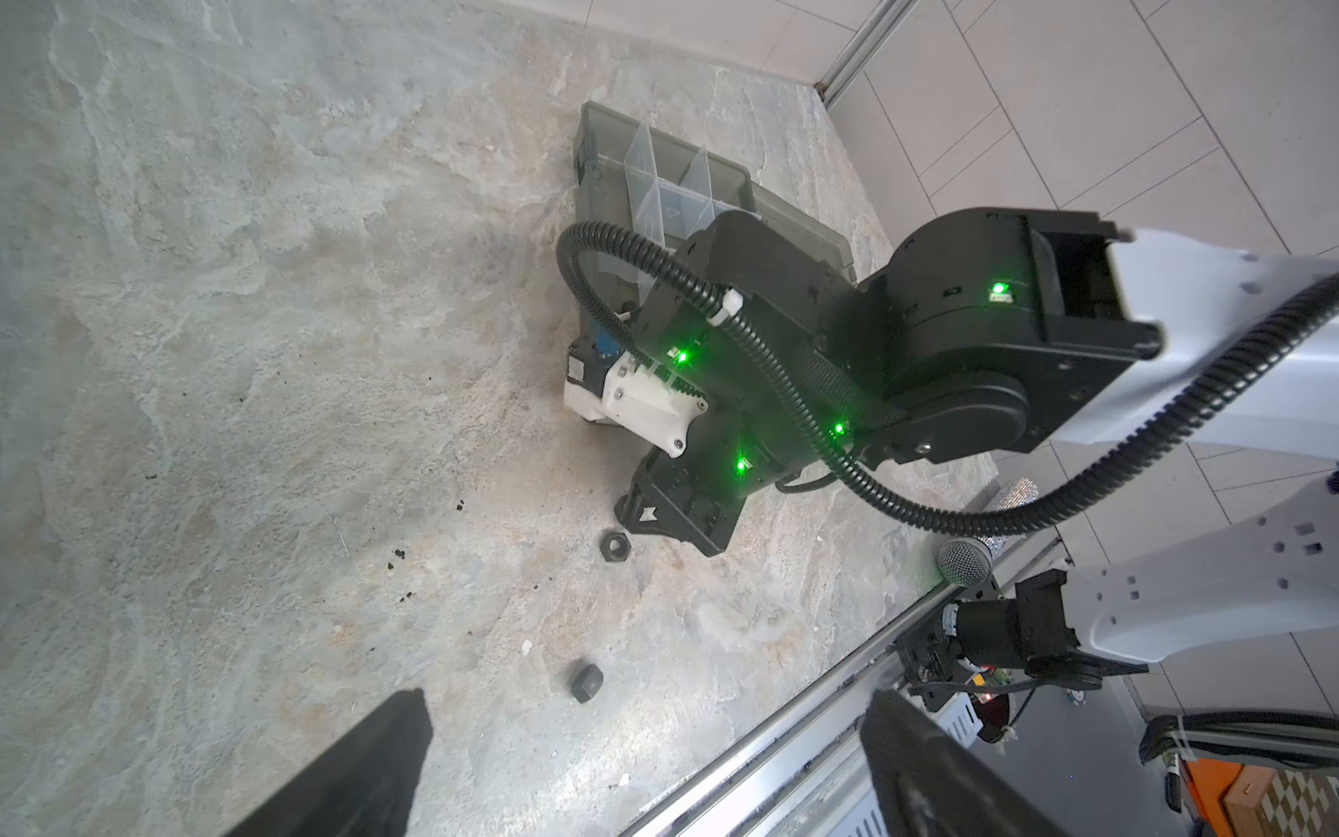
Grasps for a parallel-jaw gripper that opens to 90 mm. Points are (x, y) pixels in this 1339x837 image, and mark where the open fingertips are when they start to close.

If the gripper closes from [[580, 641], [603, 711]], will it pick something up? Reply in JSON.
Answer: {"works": true}

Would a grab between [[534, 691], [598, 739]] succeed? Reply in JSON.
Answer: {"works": false, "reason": "misses"}

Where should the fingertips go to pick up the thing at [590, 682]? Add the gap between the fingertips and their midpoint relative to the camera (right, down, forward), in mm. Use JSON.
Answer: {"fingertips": [[566, 663], [599, 702]], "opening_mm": 35, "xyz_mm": [-45, 155, 327]}

